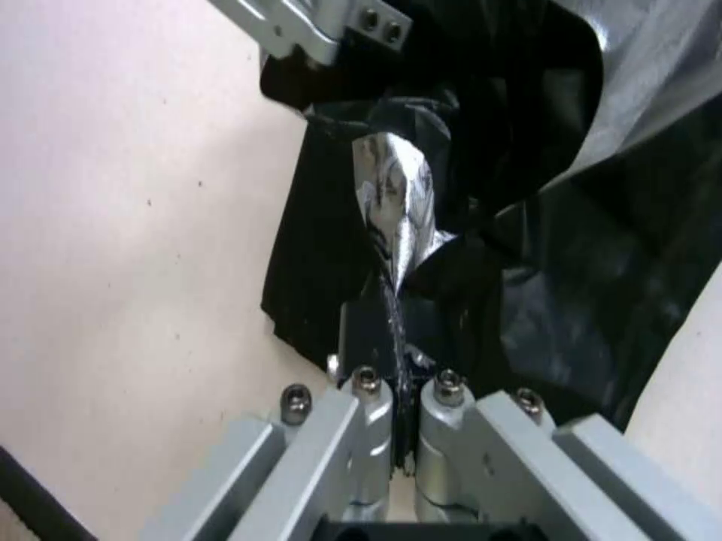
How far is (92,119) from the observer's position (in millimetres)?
378

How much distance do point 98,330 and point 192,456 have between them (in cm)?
15.7

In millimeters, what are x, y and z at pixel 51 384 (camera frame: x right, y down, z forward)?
(-396, 110, 470)

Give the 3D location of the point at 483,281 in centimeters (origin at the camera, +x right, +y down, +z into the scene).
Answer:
(7.8, 0.5, 23.0)

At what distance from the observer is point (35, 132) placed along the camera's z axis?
0.408 metres

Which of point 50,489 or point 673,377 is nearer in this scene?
point 673,377

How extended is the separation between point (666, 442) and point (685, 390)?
0.030m

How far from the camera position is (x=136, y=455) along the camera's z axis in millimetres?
439

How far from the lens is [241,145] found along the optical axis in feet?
1.063

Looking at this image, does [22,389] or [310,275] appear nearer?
[310,275]

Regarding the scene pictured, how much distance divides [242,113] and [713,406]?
382 mm

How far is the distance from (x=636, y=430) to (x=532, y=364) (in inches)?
4.21

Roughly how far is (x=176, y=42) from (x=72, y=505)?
482 mm

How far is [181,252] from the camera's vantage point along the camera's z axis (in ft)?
1.204

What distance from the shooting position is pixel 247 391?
0.367 meters

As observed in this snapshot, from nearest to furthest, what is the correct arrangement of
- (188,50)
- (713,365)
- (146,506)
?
(713,365)
(188,50)
(146,506)

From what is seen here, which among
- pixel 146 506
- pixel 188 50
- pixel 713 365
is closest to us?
pixel 713 365

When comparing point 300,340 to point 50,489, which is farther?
point 50,489

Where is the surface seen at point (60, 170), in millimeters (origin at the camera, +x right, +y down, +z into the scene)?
(-332, -84, 405)

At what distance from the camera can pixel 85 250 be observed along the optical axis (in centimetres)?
41.2

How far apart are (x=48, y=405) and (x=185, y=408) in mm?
231

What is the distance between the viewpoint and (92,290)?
0.419m

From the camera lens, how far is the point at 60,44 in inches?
14.80
